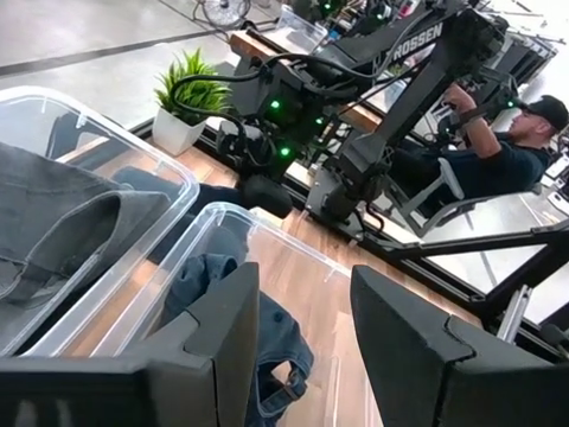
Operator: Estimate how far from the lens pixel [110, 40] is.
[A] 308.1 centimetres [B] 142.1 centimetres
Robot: [A] 308.1 centimetres
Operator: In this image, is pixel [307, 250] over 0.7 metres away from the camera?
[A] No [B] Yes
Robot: [A] No
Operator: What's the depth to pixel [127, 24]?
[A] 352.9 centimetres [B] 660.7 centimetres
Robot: [A] 352.9 centimetres
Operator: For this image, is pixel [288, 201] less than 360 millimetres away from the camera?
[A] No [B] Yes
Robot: [A] No
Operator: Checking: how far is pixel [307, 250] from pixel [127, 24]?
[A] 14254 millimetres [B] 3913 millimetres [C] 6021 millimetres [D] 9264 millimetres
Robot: [B] 3913 millimetres
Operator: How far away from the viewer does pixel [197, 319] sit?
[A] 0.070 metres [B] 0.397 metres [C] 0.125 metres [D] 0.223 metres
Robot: [A] 0.070 metres
